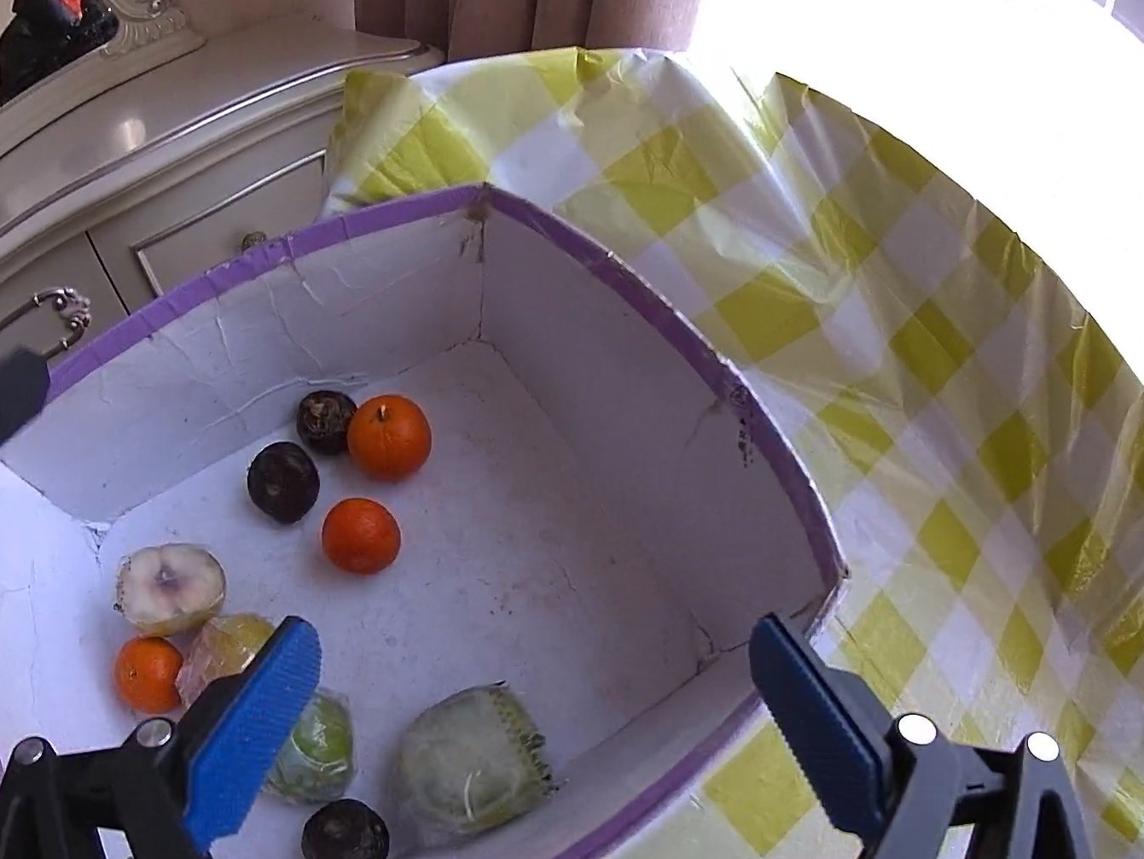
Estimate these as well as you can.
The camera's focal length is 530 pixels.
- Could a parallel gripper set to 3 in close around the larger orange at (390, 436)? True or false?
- true
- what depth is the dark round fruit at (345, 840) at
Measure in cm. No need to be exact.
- Around 17 cm.
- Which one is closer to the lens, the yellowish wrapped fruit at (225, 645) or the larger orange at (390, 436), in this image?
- The yellowish wrapped fruit sits closer.
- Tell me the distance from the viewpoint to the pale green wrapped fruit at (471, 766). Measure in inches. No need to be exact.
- Close to 7 in.
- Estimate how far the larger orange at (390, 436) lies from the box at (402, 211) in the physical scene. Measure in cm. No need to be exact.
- Approximately 11 cm.
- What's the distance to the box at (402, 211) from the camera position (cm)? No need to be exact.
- Approximately 22 cm.
